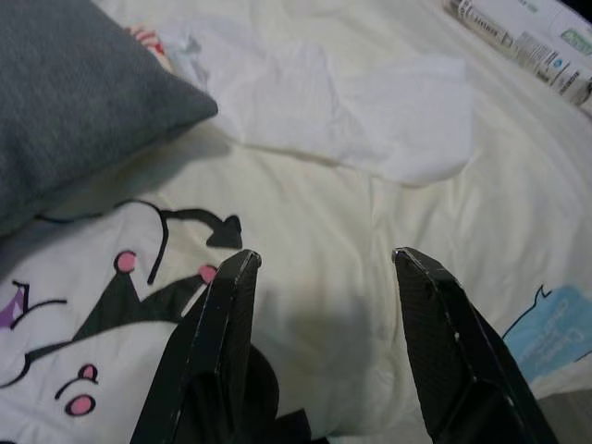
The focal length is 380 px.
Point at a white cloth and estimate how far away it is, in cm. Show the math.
Position in the image: (395, 120)
Endpoints: (188, 79), (470, 128)
Apparent size = sqrt((470 - 188)**2 + (128 - 79)**2) = 286 px
Actual size ~ 17.8 cm
Distance = focal length * actual size / apparent size = 380 * 17.8 / 286 = 23.7 cm
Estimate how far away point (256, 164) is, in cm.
21.4
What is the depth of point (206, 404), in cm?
7.1
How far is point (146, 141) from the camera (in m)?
0.166
